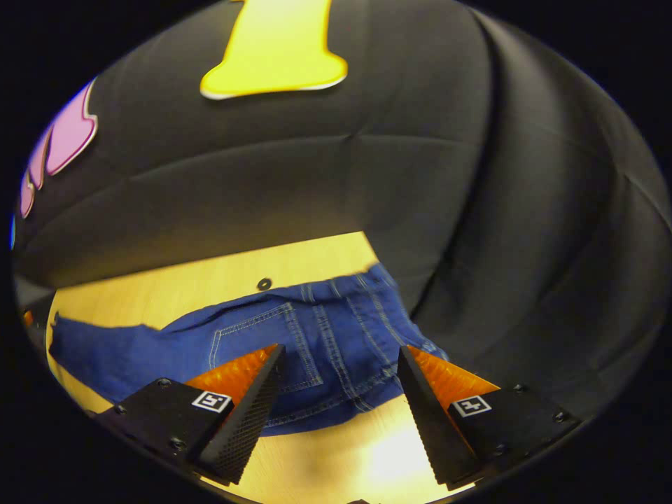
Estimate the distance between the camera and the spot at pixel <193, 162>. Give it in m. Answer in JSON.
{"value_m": 0.217}
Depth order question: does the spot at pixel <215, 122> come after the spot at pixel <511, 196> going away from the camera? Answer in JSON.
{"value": false}
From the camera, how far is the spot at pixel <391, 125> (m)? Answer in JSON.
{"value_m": 0.249}
